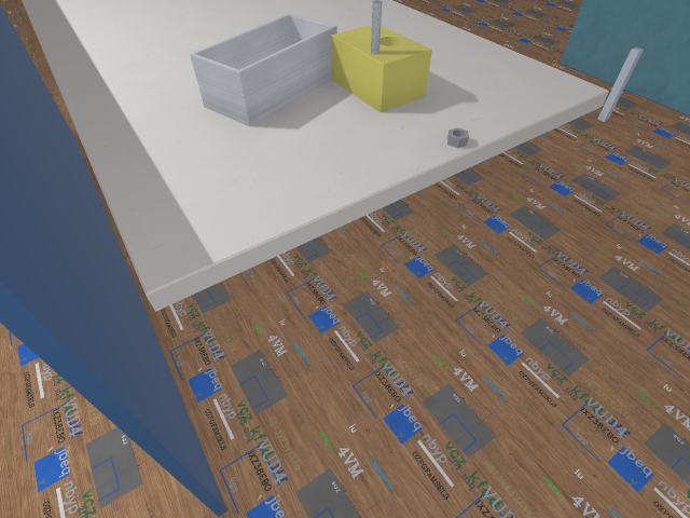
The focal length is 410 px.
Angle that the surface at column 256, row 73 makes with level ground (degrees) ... 90
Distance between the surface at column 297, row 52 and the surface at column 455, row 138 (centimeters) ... 26.7
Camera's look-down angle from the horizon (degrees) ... 48
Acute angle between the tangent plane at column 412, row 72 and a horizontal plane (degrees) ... 90
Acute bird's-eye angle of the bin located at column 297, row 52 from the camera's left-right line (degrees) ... 53
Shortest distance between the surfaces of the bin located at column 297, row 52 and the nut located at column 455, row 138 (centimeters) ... 24.4
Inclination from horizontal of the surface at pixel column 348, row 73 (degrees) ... 90
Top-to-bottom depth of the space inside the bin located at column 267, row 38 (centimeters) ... 7.4
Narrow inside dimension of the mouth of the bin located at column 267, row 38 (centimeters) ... 9.0
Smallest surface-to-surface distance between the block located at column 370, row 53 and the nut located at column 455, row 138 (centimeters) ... 10.9
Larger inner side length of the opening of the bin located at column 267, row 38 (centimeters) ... 20.0
